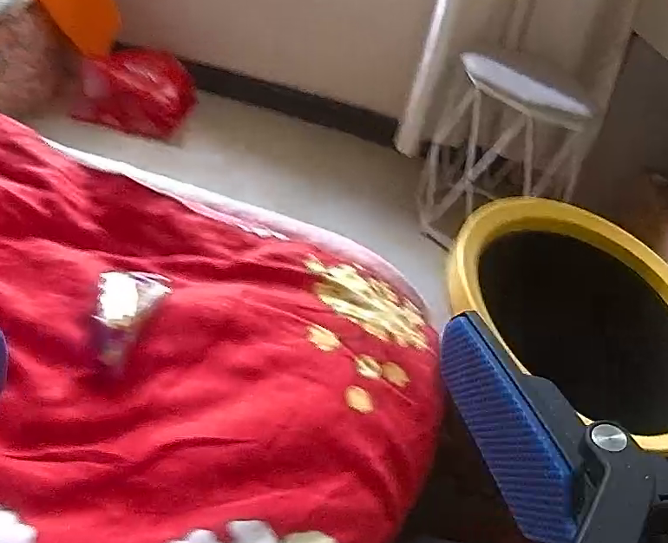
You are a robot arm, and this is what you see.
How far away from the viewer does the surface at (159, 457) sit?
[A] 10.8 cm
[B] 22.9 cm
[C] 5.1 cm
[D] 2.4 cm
[B] 22.9 cm

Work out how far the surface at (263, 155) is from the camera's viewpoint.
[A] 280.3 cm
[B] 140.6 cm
[B] 140.6 cm

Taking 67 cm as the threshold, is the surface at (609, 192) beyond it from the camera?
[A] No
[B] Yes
[B] Yes

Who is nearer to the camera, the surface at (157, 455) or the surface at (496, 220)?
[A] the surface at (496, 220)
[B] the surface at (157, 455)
[B] the surface at (157, 455)

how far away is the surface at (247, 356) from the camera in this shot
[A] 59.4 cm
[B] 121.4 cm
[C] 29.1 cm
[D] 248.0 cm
[C] 29.1 cm

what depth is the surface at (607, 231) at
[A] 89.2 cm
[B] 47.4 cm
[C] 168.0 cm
[B] 47.4 cm

